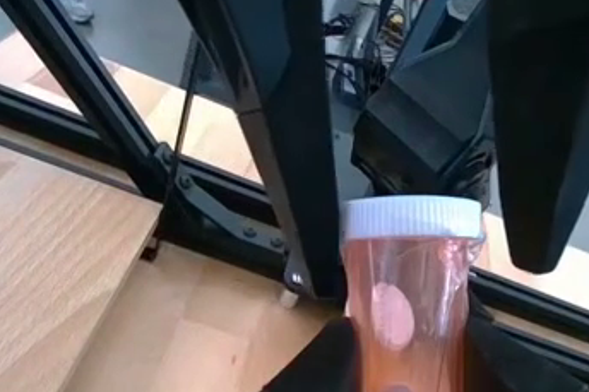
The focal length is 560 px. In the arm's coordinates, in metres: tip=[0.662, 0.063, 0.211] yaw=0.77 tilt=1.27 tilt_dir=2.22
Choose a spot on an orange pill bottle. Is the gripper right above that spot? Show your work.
Orange pill bottle: pixel (404, 387)
Going straight down, the gripper lands at: (406, 355)
Offset right in the picture ~ -0.004 m
Offset up in the picture ~ -0.014 m
Picture right, in the arm's axes = (cos(yaw), sin(yaw)) = (cos(0.77), sin(0.77)) = (0.718, 0.696)
Picture up, in the arm's axes = (-sin(yaw), cos(yaw)) = (-0.696, 0.718)
Move = offset right * picture right + offset up * picture up = -0.004 * (0.718, 0.696) + (-0.014) * (-0.696, 0.718) = (0.007, -0.013) m
New position = tip + move = (0.662, 0.063) + (0.007, -0.013) = (0.669, 0.050) m
Distance to move = sqrt(0.007**2 + (-0.013)**2) = 0.015 m
Lined up (within 0.02 m)? 0.015 < 0.02, so yes
